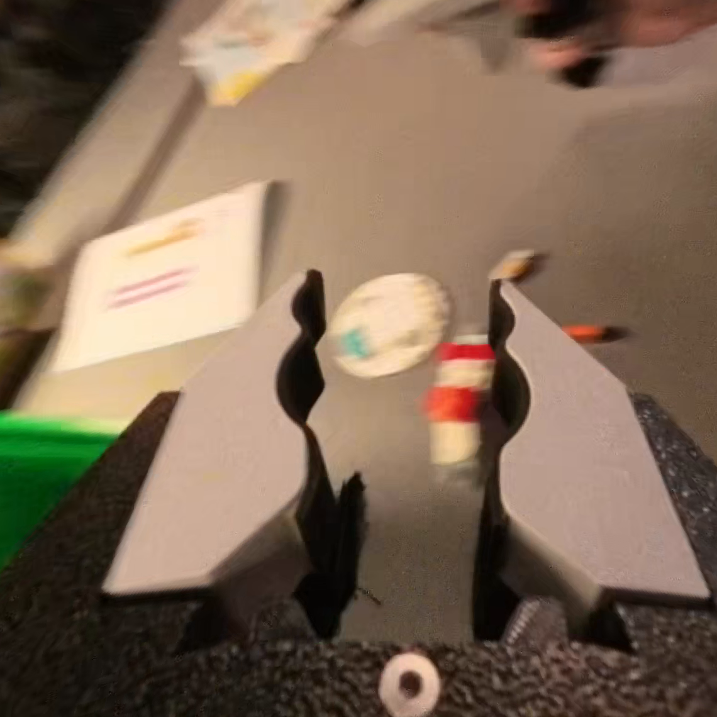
1. How far is point x=310, y=34 from where the picture was taken in centimeters?
46.6 cm.
2. Which is nearest the camera out of point x=26, y=412 and the grey table @ x=716, y=255?
The grey table @ x=716, y=255.
3. Can you tell me whether point x=181, y=80 or point x=559, y=92 is closer to the camera?
Point x=559, y=92.
4. Tell me if point x=610, y=339 is nearer to the camera than 50 cm. Reply YES or NO.
YES.
